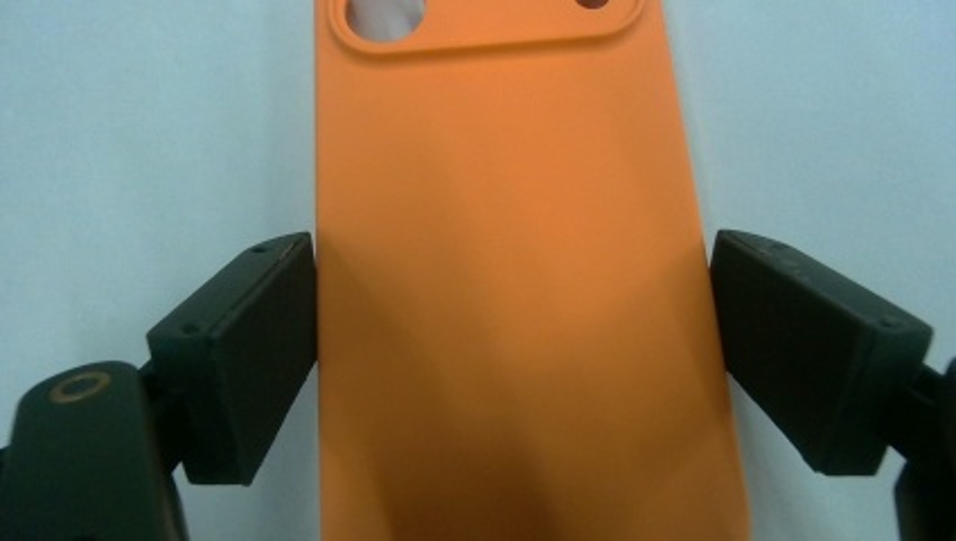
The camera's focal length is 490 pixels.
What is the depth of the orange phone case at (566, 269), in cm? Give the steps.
Real size ≈ 6.6 cm
Edge pixels: (321, 272), (706, 268)
Apparent size = √((706 − 321)² + (272 − 268)²) = 385 px
Distance = focal length × real size ÷ apparent size = 490 × 6.6 ÷ 385 = 8.4 cm
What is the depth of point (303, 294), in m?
0.081
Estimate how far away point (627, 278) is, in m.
0.084
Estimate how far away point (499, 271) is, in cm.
8.4
